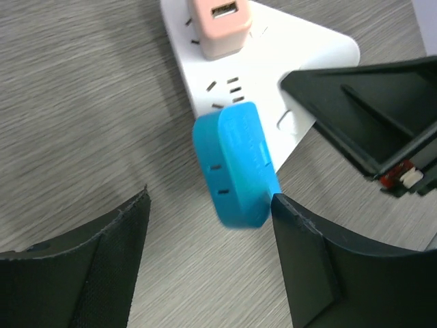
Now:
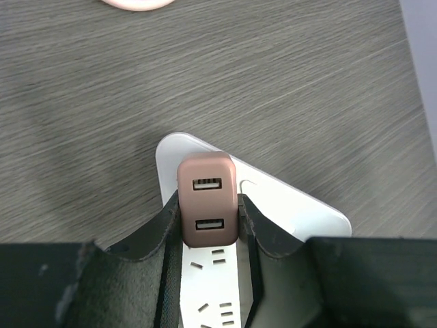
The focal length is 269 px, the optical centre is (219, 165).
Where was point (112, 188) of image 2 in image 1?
[136, 23]
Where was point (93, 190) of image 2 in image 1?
[119, 23]
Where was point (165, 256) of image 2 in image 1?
on the gripper
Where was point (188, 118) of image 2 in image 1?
out of view
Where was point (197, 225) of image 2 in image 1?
moved
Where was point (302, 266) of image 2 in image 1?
on the gripper
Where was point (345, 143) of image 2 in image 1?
[342, 20]
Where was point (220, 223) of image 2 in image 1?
moved
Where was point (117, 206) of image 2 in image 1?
[143, 41]
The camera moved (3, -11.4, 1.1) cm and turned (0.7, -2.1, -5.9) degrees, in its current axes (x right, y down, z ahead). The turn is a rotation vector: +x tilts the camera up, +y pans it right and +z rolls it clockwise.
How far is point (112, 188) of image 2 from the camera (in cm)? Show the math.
Same point in image 1: (136, 23)
Lens distortion: small
Without the rotation = (136, 23) rotated by (-0.7, 2.1, 5.9) degrees = (162, 21)
Parallax in y = 21 - 188 = -167 px
Pixels from centre = 21 - 165 = -144 px
Depth = (focal length * move down - pixels from centre * move ahead) / parallax = (269 * (-11.4) - (-144) * 1.1) / (-167) = (-3066.6 - (-158.4)) / (-167) = -2908.2 / (-167) = 17.4 cm
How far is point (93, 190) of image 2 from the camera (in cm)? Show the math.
Same point in image 1: (119, 23)
Lens distortion: small
Without the rotation = (119, 23) rotated by (-0.7, 2.1, 5.9) degrees = (145, 20)
Parallax in y = 20 - 190 = -170 px
Pixels from centre = 20 - 165 = -145 px
Depth = (focal length * move down - pixels from centre * move ahead) / parallax = (269 * (-11.4) - (-145) * 1.1) / (-170) = (-3066.6 - (-159.5)) / (-170) = -2907.1 / (-170) = 17.1 cm
